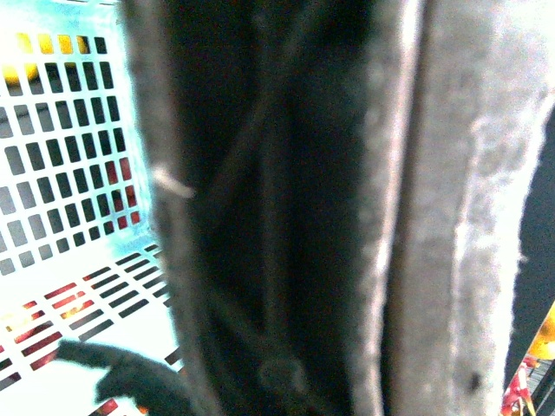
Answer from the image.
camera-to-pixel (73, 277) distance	29.9 centimetres
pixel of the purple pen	not in this picture
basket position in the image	(69, 173)
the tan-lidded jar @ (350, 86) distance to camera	tan-lidded jar not found
